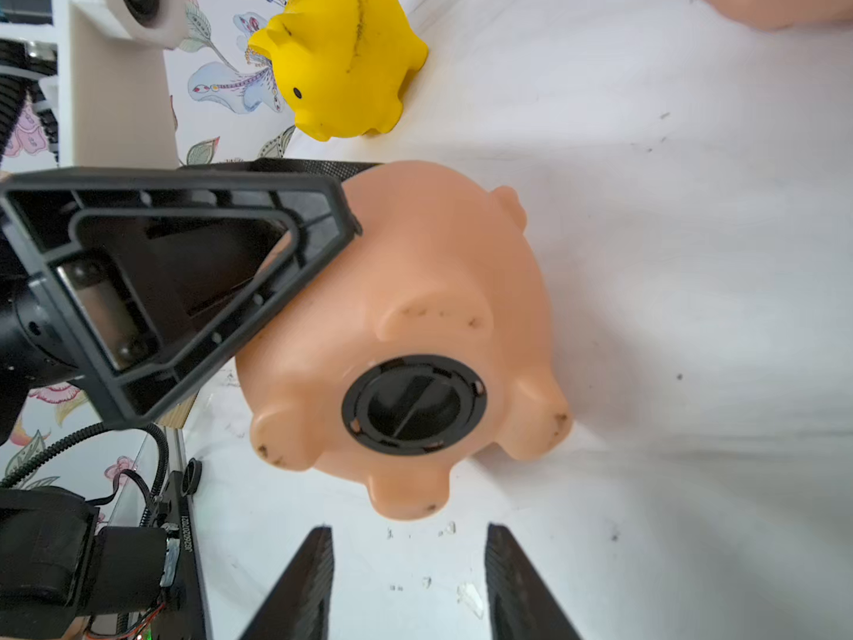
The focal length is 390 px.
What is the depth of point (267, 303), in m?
0.101
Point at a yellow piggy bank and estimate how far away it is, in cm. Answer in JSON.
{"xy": [341, 47], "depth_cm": 26.9}
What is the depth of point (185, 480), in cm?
41.1
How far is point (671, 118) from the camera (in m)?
0.147
